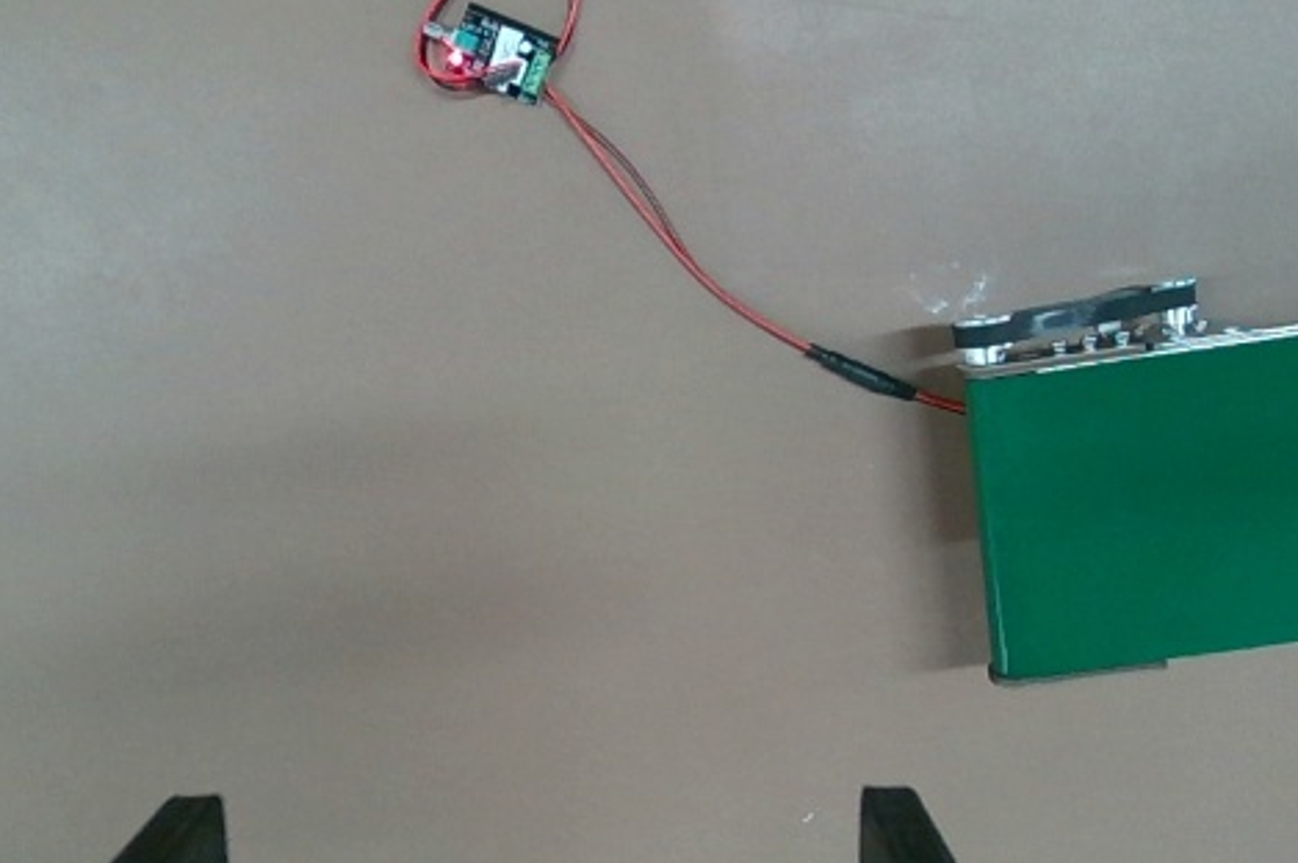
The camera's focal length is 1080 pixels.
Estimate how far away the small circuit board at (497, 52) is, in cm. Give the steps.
True size ~ 5.2 cm
Edge pixels: (450, 33), (547, 73)
Size in pixels = sqrt((547 - 450)**2 + (73 - 33)**2) = 105 px
Depth = focal length * true size / size in pixels = 1080 * 5.2 / 105 = 53.5 cm
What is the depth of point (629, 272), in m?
0.556
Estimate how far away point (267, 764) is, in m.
0.613
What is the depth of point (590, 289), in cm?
55.8
